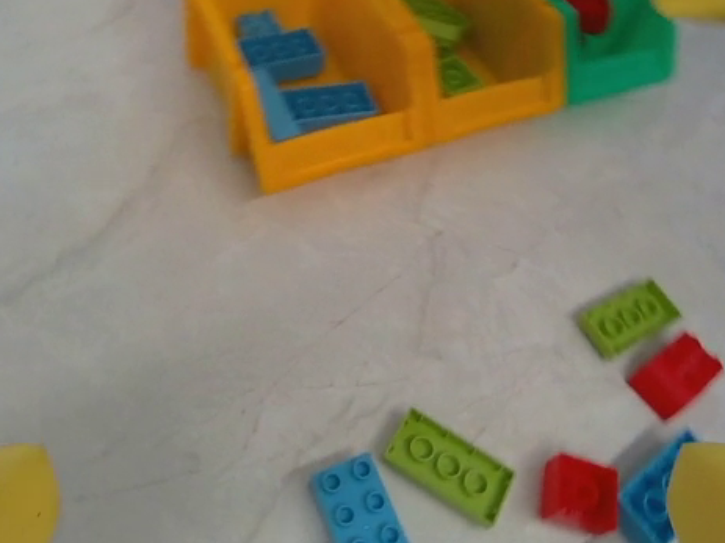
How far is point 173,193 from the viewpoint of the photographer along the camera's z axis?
0.389 m

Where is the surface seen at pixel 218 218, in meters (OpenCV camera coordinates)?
(-0.091, -0.034, 0.386)

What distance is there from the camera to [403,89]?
1.315ft

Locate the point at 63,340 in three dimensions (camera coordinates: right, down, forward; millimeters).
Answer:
(-161, 37, 330)

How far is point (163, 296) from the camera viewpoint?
13.89 inches

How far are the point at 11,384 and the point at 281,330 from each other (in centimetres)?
14.1

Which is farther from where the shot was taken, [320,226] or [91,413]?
[320,226]

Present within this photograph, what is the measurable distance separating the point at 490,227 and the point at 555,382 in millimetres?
113

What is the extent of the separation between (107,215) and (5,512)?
0.319 meters

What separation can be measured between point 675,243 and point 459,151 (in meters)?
0.169

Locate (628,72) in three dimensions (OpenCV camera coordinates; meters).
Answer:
(0.210, -0.157, 0.477)

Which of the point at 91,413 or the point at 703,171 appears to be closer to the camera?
the point at 91,413

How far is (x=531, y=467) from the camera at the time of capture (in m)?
0.339

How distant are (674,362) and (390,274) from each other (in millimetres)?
177

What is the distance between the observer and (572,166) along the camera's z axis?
465mm

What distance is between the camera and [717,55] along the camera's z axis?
1.899ft

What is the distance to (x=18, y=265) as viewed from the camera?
34.7cm

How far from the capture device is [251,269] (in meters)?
0.372

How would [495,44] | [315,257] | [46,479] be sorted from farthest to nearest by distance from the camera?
[495,44] > [315,257] > [46,479]

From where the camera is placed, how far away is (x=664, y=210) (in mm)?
458

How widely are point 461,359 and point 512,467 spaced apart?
6.6cm

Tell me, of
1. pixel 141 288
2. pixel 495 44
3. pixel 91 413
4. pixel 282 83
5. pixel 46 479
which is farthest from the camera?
pixel 495 44

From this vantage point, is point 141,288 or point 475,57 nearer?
point 141,288
